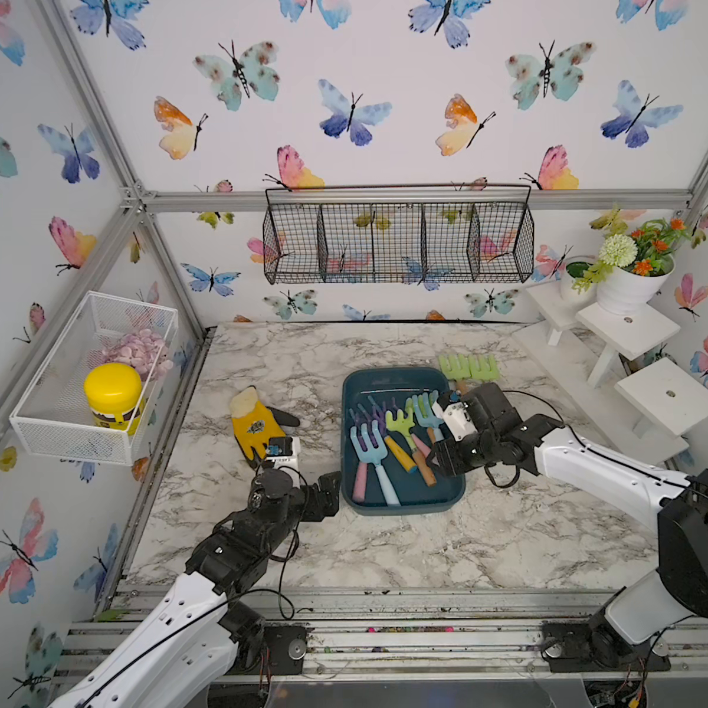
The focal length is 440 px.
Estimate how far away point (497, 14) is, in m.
0.737
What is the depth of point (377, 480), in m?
0.930
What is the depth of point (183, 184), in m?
0.942
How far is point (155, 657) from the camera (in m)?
0.475
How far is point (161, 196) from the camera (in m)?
0.950
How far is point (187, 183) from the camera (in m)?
0.946
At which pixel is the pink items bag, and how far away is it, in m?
(146, 351), 0.705 m
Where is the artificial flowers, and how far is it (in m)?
(649, 250), 0.843 m
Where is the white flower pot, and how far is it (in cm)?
(626, 291), 89.4 cm
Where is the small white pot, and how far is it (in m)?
(583, 296), 1.024 m
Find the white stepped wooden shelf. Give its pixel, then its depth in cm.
(644, 408), 88.2 cm
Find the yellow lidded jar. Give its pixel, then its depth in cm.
(113, 389), 64.5 cm
